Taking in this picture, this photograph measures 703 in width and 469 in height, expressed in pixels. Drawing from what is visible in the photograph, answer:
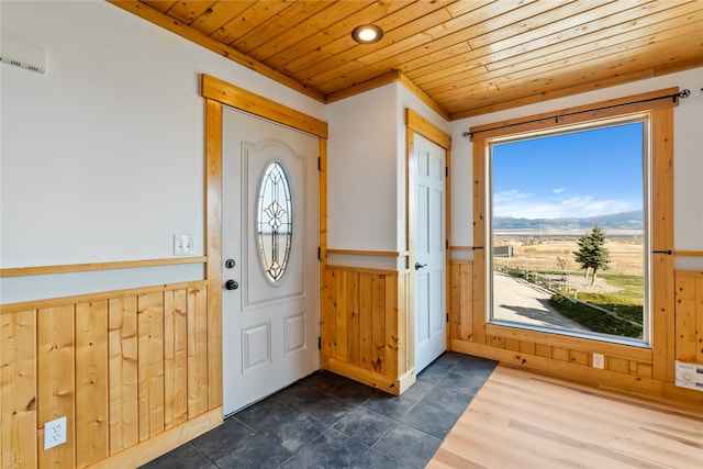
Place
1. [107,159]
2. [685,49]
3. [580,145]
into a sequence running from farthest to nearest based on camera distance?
[580,145] → [685,49] → [107,159]

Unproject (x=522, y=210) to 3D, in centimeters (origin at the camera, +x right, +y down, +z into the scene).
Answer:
(165, -23, 314)

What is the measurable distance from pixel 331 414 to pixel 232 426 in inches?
24.8

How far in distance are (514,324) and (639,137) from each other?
1.86 meters

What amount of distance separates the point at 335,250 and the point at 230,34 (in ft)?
5.63

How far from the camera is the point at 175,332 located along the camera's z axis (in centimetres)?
187

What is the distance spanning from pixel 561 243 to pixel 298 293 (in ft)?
7.89

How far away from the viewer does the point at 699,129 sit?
7.50ft

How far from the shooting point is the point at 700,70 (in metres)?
2.29

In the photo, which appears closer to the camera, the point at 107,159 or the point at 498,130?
the point at 107,159

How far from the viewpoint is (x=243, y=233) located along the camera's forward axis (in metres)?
2.27

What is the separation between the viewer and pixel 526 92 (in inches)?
113

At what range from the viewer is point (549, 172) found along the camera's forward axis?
9.81ft

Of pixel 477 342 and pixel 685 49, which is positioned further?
pixel 477 342

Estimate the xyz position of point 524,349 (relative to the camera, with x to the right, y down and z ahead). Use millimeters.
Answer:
(1588, 1059, 2977)

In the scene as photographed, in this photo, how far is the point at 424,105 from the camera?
288 cm

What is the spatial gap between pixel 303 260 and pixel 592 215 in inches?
98.3

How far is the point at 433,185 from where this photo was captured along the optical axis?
10.0 feet

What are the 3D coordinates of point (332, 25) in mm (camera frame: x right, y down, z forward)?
(-114, -1236, 1921)

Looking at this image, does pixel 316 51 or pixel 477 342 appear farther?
pixel 477 342

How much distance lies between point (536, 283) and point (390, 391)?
1.74m

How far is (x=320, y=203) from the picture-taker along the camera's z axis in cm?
281

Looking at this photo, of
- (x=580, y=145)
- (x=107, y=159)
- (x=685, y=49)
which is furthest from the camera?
(x=580, y=145)
